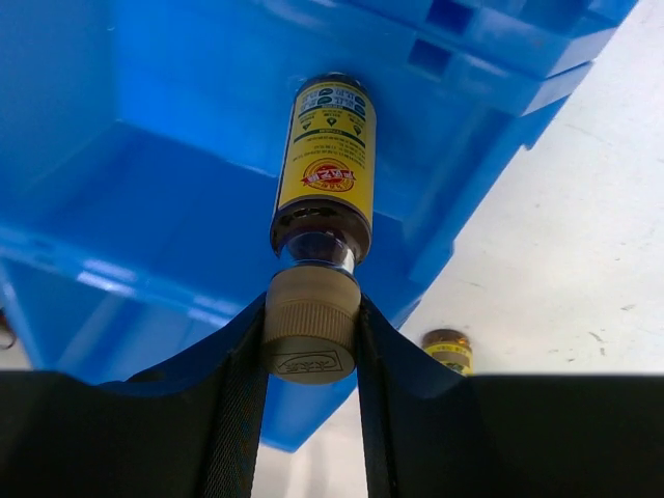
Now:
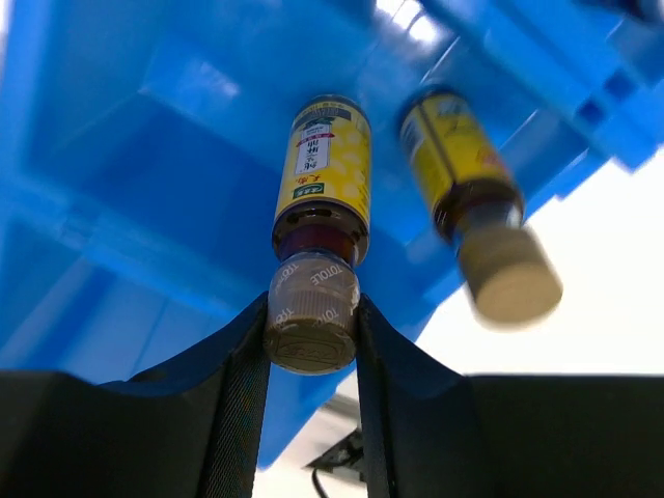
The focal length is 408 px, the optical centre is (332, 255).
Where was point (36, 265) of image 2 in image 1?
[69, 283]
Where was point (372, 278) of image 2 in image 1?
hidden
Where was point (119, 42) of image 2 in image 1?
[59, 87]
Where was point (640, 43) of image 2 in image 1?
out of view
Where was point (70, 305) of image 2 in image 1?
[121, 311]
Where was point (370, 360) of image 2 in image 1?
on the gripper
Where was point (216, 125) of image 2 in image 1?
[190, 135]
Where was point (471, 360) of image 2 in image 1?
[527, 336]
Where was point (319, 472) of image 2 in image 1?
hidden
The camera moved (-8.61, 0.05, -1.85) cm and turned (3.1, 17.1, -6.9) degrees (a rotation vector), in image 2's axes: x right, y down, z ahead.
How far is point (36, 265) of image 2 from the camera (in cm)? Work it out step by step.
In image 1: (69, 283)
Lens distortion: small
With the camera's turn undone = (69, 283) rotated by (-3.1, -17.1, 6.9) degrees = (-158, 267)
Parallax in x = -158 - 36 = -194 px
Pixels from centre = -158 - 332 = -490 px
Depth = (focal length * move right - pixels from centre * move ahead) / parallax = (408 * (-8.61) - (-490) * (-1.85)) / (-194) = (-3512.88 - 906.5) / (-194) = -4419.38 / (-194) = 22.8 cm
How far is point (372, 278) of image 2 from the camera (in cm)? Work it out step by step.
In image 1: hidden, so can't triangulate
Depth: about 25.3 cm
